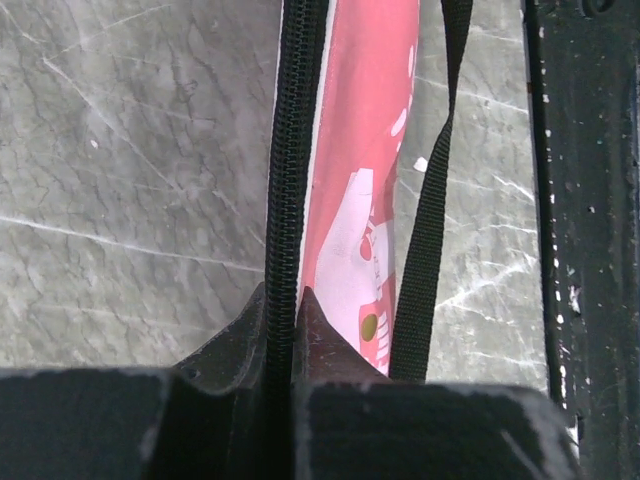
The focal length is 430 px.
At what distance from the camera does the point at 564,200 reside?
0.911 feet

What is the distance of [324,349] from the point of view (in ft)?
0.294

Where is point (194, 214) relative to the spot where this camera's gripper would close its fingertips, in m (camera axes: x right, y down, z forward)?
(-0.059, -0.032, 0.088)

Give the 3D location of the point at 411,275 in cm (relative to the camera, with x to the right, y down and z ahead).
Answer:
(5.6, 2.2, 26.5)

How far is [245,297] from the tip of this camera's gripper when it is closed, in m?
0.106

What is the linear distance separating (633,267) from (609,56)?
13.8 centimetres

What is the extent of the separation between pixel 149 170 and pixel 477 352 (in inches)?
9.03

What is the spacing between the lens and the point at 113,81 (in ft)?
0.722

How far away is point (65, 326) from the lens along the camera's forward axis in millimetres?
231

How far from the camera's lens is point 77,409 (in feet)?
0.105

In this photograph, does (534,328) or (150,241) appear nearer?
(150,241)

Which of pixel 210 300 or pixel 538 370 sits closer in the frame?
pixel 210 300

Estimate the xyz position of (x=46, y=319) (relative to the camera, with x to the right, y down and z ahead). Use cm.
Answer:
(-14.9, 4.3, 22.9)

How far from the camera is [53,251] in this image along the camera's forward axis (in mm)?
225

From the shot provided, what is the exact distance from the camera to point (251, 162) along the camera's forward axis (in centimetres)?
23.9

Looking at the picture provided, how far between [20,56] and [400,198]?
214 mm

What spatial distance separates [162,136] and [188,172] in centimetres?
2.3

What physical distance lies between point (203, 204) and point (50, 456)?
215 millimetres

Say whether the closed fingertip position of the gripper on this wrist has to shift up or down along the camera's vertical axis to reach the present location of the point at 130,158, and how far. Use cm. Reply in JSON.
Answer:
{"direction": "up", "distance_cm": 6.2}

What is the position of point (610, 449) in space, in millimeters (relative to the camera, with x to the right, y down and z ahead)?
(209, 151, 312)

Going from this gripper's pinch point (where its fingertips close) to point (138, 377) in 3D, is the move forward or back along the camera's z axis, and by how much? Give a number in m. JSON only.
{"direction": "back", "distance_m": 0.114}

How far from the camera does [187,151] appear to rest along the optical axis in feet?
0.760

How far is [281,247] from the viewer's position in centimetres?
10.2
